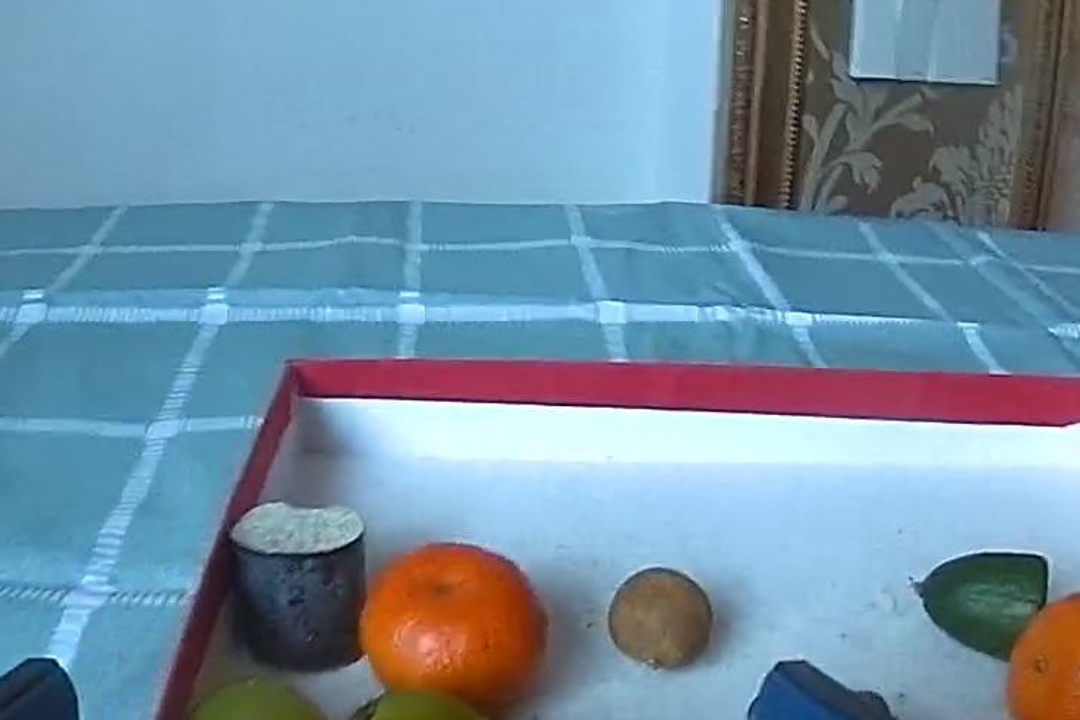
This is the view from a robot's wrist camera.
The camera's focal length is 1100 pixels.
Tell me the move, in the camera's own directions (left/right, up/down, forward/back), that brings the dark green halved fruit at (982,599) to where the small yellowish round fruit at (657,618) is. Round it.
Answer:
left 10 centimetres, then down 0 centimetres, then back 0 centimetres
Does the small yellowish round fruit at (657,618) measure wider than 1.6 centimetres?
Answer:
yes
